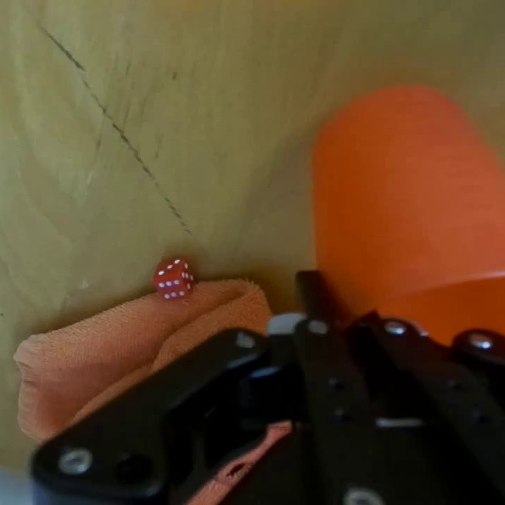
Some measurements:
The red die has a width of 20 mm.
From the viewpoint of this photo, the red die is 251 mm away.
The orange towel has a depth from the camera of 291 mm.
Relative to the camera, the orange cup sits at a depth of 149 mm.
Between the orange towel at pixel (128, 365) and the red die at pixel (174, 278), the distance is 72 mm.
